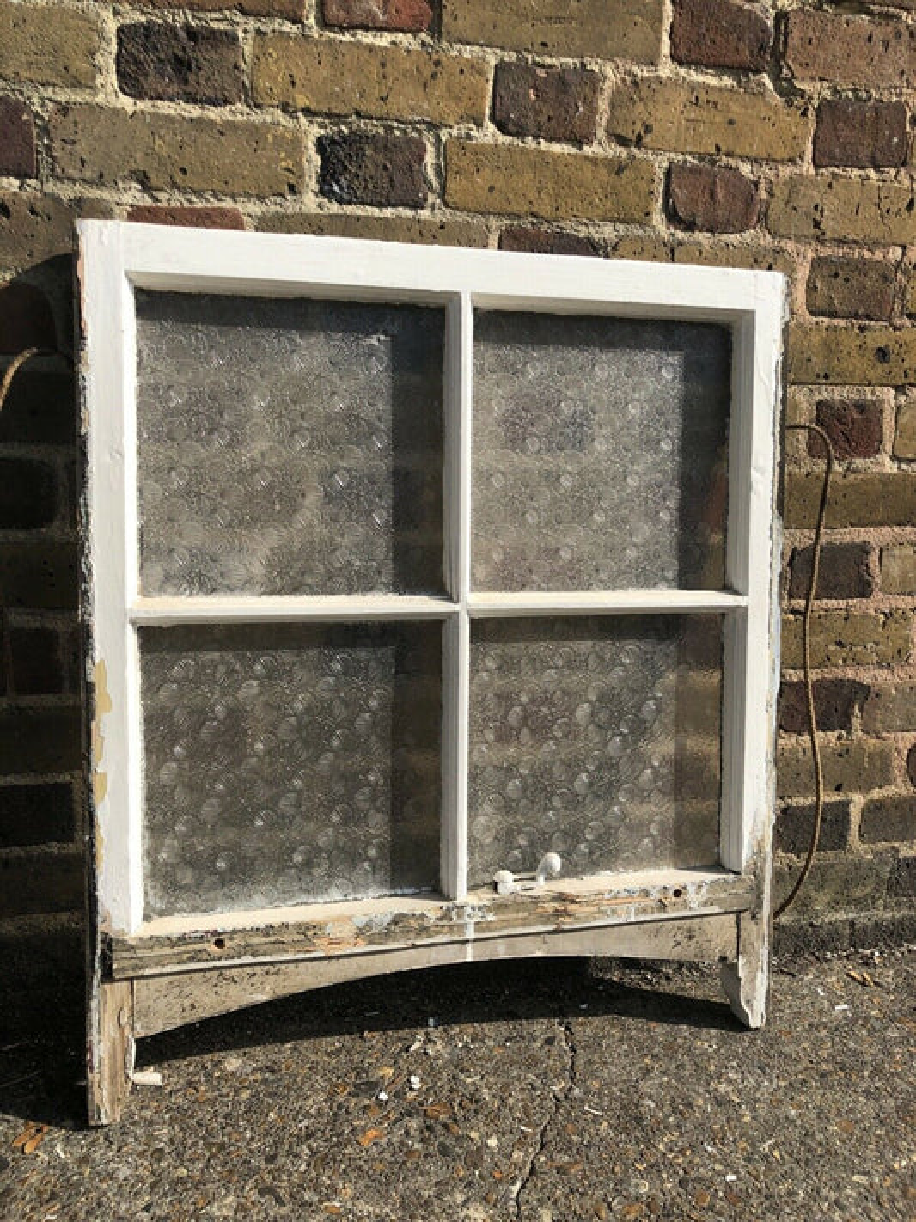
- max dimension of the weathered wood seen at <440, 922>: 54.3cm
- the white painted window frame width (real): 55.6cm
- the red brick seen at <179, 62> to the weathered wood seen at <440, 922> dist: 75.1cm
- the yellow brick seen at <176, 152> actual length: 21.1cm
